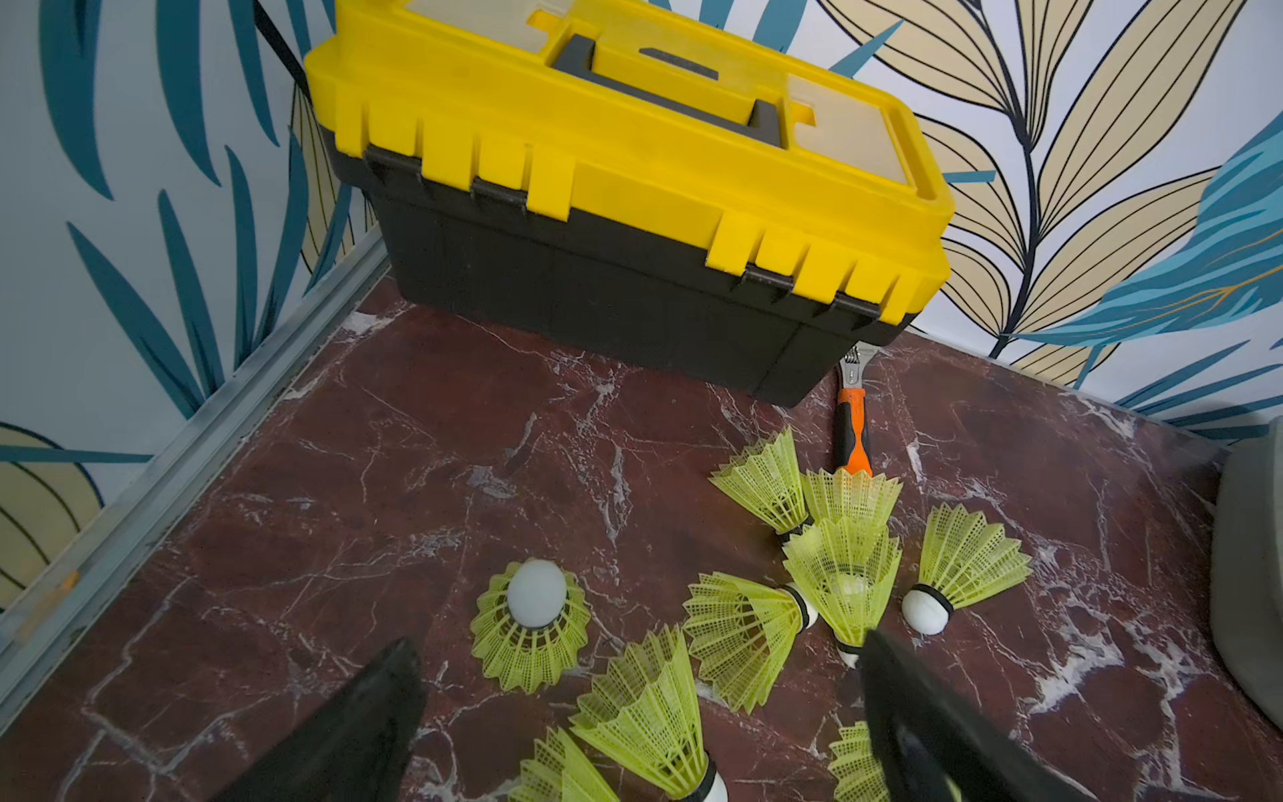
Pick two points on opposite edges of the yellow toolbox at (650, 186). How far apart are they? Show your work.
Actual span ≈ 34.5 cm
Edge pixels: (310, 89), (949, 273)
Span in pixels = √((949 − 310)² + (273 − 89)²) = 665 px
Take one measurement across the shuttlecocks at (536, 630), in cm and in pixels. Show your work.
Actual span ≈ 5.8 cm
Edge pixels: (478, 597), (576, 654)
Span in pixels = √((576 − 478)² + (654 − 597)²) = 113 px
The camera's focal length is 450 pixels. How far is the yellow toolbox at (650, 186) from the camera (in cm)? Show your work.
Distance from the camera = focal length × actual span / span in pixels = 450 × 34.5 / 665 = 23.3 cm
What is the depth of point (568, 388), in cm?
34.1
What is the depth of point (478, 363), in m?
0.33
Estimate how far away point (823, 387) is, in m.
0.41
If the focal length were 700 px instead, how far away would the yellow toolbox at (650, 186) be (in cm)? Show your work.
Distance from the camera = focal length × actual span / span in pixels = 700 × 34.5 / 665 = 36.3 cm
